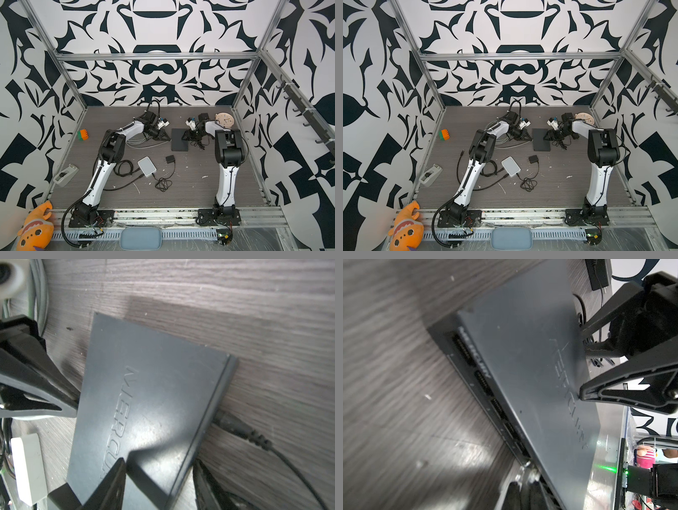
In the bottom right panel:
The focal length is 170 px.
How far is the small pale plug at (528, 471) from where the picture was taken, in centimetres? Answer: roughly 9.5 cm
sideways offset the small pale plug at (528, 471) vs gripper
I need it in centimetres. Answer: 0.4 cm right
